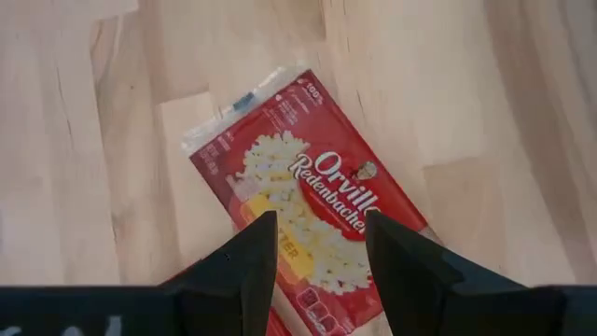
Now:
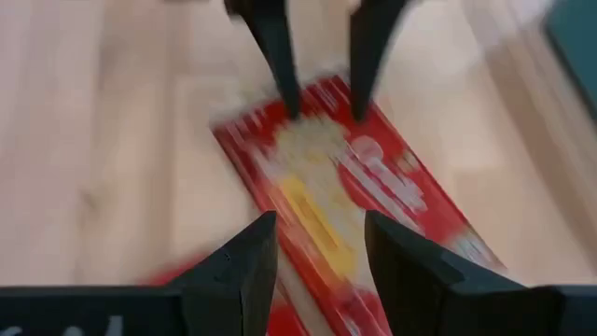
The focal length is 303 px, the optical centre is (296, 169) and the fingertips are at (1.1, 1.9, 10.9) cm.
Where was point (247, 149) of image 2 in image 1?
[220, 174]
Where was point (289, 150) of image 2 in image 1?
[256, 171]
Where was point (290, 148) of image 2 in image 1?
[256, 169]
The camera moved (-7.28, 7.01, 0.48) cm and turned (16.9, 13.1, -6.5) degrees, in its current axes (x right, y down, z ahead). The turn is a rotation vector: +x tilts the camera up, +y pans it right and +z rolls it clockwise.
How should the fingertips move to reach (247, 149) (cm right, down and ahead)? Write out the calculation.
In image 1: (220, 174)
Lens distortion: small
Corrected for the turn = (220, 174) rotated by (-16.9, -13.1, 6.5) degrees = (129, 257)
Disparity in x = 129 - 247 = -118 px
Pixels from centre = 129 - 296 = -167 px
Depth = (focal length · move right - pixels from centre · move ahead) / disparity = (303 · (-7.28) - (-167) · 0.48) / (-118) = (-2205.84 - (-80.16)) / (-118) = -2125.68 / (-118) = 18.0 cm
Right of the camera = (x - centre x) · depth / focal length = (247 - 296) · 18.0 / 303 = -2.9 cm
Down from the camera = (y - centre y) · depth / focal length = (149 - 169) · 18.0 / 303 = -1.2 cm
Offset = (right, down, depth) - fingertips = (-2.9, -1.2, 18.0) - (1.1, 1.9, 10.9) = (-4.0, -3.1, 7.1) cm
If I closed now, would that point be between the fingertips? no
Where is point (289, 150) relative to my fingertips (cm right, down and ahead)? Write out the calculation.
In image 1: (256, 171)
Lens distortion: small
Corrected for the turn = (256, 171) rotated by (-16.9, -13.1, 6.5) degrees = (172, 257)
Disparity in x = 172 - 289 = -117 px
Pixels from centre = 172 - 296 = -124 px
Depth = (focal length · move right - pixels from centre · move ahead) / disparity = (303 · (-7.28) - (-124) · 0.48) / (-117) = (-2205.84 - (-59.52)) / (-117) = -2146.32 / (-117) = 18.3 cm
Right of the camera = (x - centre x) · depth / focal length = (289 - 296) · 18.3 / 303 = -0.4 cm
Down from the camera = (y - centre y) · depth / focal length = (150 - 169) · 18.3 / 303 = -1.1 cm
Offset = (right, down, depth) - fingertips = (-0.4, -1.1, 18.3) - (1.1, 1.9, 10.9) = (-1.5, -3.0, 7.4) cm
If I closed now, would that point be between the fingertips? no
